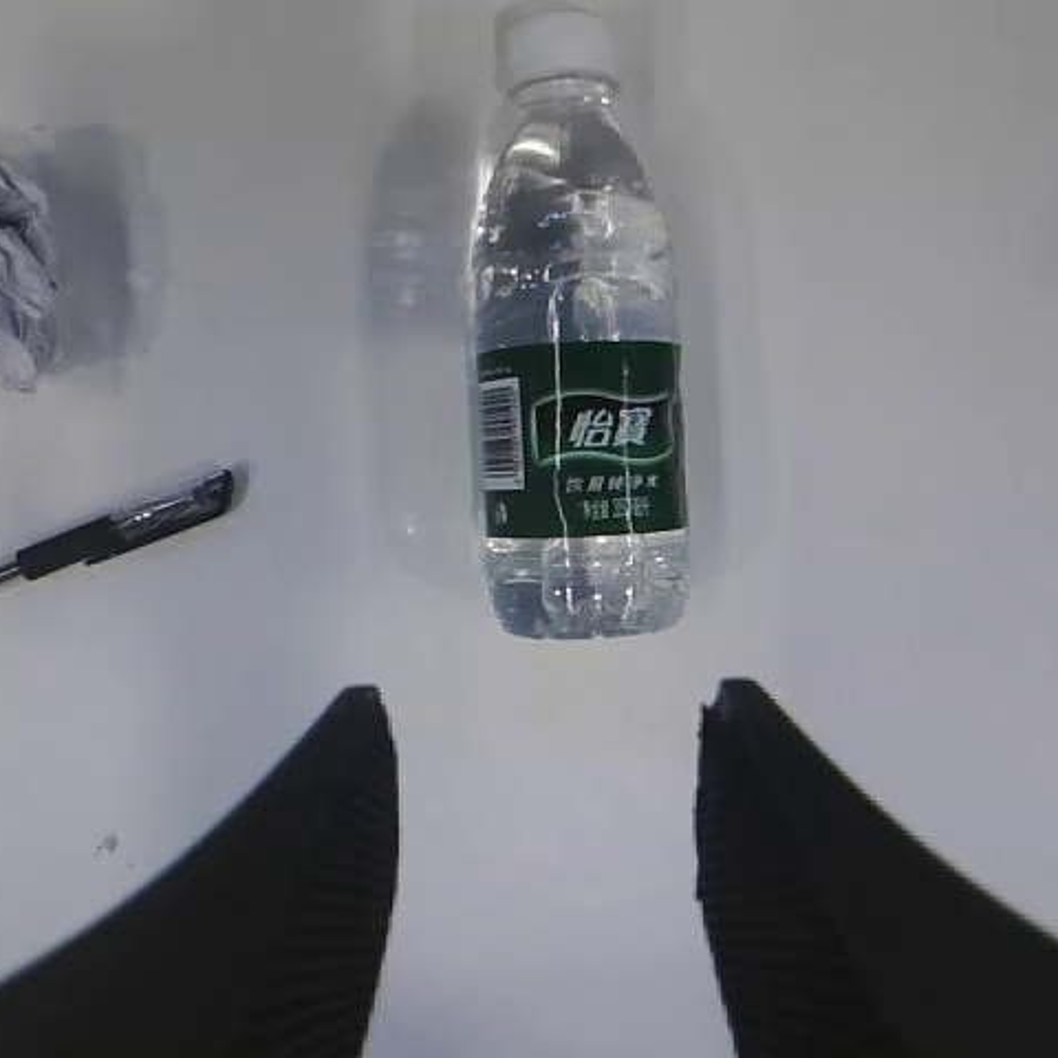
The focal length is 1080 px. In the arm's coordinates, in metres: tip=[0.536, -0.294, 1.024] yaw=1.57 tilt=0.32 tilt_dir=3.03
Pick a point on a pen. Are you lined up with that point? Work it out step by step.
Pen: pixel (164, 516)
Going straight down, the gripper lands at: (507, 505)
Gap right in the picture ≈ -0.106 m
Gap up in the picture ≈ -0.008 m
Picture right, in the arm's axes = (cos(yaw), sin(yaw)) = (cos(1.57), sin(1.57)) = (0.001, 1.000)
Picture up, in the arm's axes = (-sin(yaw), cos(yaw)) = (-1.000, 0.001)
Move = gap right × picture right + gap up × picture up = -0.106 × (0.001, 1.000) + (-0.008) × (-1.000, 0.001) = (0.008, -0.106) m
Goal = tip + move = (0.536, -0.294) + (0.008, -0.106) = (0.544, -0.400) m
Distance to move = √(0.008² + (-0.106)²) = 0.106 m
Lined up (within 0.02 m)? 0.106 ≥ 0.02, so no
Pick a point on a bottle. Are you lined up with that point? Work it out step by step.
Bottle: pixel (576, 274)
Going straight down, the gripper lands at: (507, 505)
Gap right in the picture ≈ 0.019 m
Gap up in the picture ≈ 0.064 m
Picture right, in the arm's axes = (cos(yaw), sin(yaw)) = (cos(1.57), sin(1.57)) = (0.001, 1.000)
Picture up, in the arm's axes = (-sin(yaw), cos(yaw)) = (-1.000, 0.001)
Move = gap right × picture right + gap up × picture up = 0.019 × (0.001, 1.000) + 0.064 × (-1.000, 0.001) = (-0.064, 0.019) m
Goal = tip + move = (0.536, -0.294) + (-0.064, 0.019) = (0.472, -0.275) m
Distance to move = √((-0.064)² + 0.019²) = 0.067 m
Lined up (within 0.02 m)? 0.067 ≥ 0.02, so no
